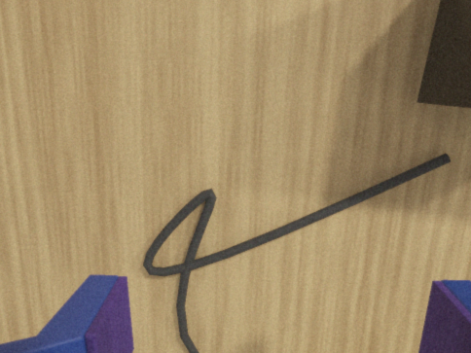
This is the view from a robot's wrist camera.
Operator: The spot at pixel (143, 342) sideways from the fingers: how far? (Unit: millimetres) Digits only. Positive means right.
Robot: -55
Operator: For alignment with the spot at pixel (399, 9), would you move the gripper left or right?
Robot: right
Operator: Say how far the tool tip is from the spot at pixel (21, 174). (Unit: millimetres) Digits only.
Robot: 122
